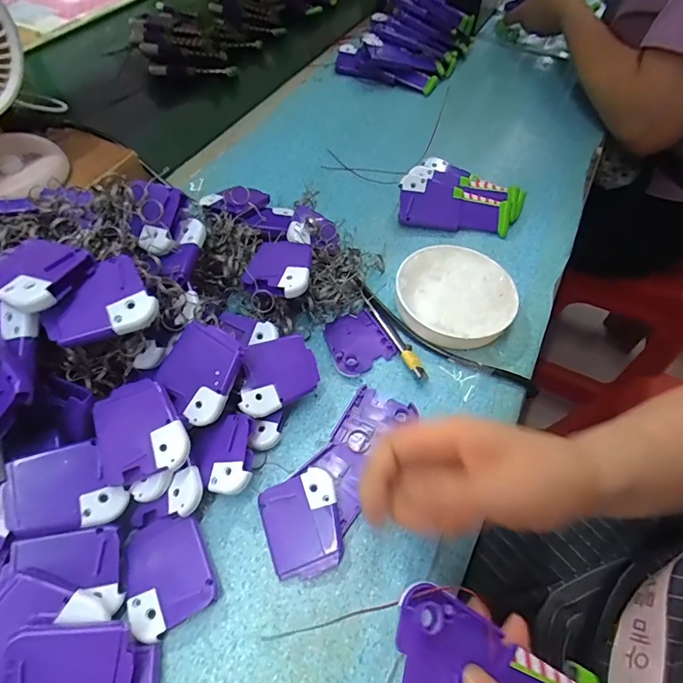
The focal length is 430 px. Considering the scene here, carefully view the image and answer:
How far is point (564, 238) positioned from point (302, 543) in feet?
1.347

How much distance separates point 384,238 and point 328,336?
0.447 ft

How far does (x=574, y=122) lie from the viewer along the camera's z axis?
1.981ft

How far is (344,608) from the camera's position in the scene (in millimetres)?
268

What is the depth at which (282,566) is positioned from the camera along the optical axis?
10.81 inches

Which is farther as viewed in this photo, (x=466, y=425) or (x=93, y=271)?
(x=93, y=271)

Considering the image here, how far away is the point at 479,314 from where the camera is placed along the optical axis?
373mm

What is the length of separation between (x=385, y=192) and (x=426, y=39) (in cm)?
32.4

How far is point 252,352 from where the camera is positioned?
321 mm

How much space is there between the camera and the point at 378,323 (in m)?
0.383

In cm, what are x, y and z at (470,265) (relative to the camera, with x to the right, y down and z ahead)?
(12.1, -7.1, 40.4)

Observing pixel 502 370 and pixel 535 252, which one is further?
pixel 535 252

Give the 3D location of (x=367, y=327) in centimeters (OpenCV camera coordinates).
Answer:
(2.3, -1.3, 38.5)

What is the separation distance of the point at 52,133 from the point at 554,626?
0.637 meters

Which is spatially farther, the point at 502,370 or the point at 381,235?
the point at 381,235

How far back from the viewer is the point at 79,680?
220 mm

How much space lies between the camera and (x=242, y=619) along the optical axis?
0.264 m

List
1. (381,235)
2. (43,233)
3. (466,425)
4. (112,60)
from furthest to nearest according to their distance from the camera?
(112,60), (381,235), (43,233), (466,425)

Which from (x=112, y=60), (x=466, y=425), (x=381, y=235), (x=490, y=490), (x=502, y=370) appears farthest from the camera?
(x=112, y=60)

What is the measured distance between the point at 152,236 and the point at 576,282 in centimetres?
77.5

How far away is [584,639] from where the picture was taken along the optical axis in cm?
32.4

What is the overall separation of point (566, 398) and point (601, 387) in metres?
0.078

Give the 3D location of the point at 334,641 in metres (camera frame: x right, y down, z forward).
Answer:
(-0.004, 0.182, 0.259)
